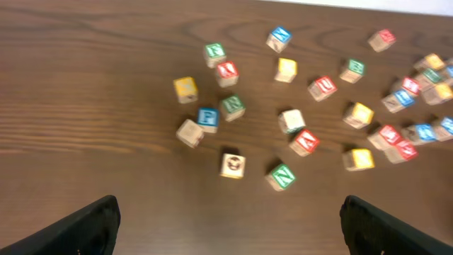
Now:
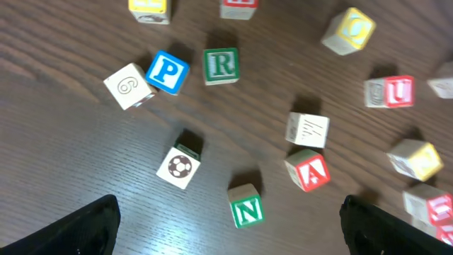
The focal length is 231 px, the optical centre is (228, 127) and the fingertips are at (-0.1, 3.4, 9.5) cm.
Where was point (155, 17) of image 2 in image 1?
[192, 96]
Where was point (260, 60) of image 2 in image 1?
[249, 99]
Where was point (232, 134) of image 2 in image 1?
[253, 142]
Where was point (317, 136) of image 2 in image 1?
[297, 119]
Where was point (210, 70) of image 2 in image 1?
[229, 109]
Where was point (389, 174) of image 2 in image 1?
[353, 132]
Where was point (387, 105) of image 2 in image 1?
[325, 94]
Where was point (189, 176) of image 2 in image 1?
[241, 167]
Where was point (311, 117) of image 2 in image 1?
[289, 112]
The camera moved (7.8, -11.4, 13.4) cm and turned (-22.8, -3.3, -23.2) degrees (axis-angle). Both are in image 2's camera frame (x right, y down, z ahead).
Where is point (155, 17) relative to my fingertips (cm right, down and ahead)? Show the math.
Same point in image 1: (192, 96)
Lens distortion: small
With the camera's turn undone = (192, 96) rotated by (22.8, 3.3, 23.2) degrees = (239, -17)
Disparity in x = 239 − 155 = 84 px
Pixels from centre = 239 − 228 = 11 px
Depth = (focal length × move right − pixels from centre × move ahead) / disparity = (231 × 7.8 − 11 × 13.4) / 84 = (1801.8 − 147.4) / 84 = 1654.4 / 84 = 19.7 cm
Right of the camera ≈ -6.3 cm
Down from the camera ≈ -9.5 cm
From the fingertips = (right, down, depth) − fingertips = (-6.3, -9.5, 19.7) − (-0.1, 3.4, 9.5) = (-6.2, -12.9, 10.2) cm
Would the fingertips close on that exact spot? no
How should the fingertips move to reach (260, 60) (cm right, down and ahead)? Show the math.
Same point in image 1: (249, 99)
Lens distortion: small
With the camera's turn undone = (249, 99) rotated by (22.8, 3.3, 23.2) degrees = (297, 13)
Disparity in y = 13 − 60 = -47 px
Pixels from centre = 13 − 127 = -114 px
Depth = (focal length × move down − pixels from centre × move ahead) / disparity = (231 × (-11.4) − (-114) × 13.4) / (-47) = (-2633.4 − (-1527.6)) / (-47) = -1105.8 / (-47) = 23.5 cm
Right of the camera = (x − centre x) × depth / focal length = (260 − 228) × 23.5 / 231 = 3.3 cm
Down from the camera = (y − centre y) × depth / focal length = (60 − 127) × 23.5 / 231 = -6.8 cm
From the fingertips = (right, down, depth) − fingertips = (3.3, -6.8, 23.5) − (-0.1, 3.4, 9.5) = (3.4, -10.2, 14.0) cm
Would the fingertips close on that exact spot? no
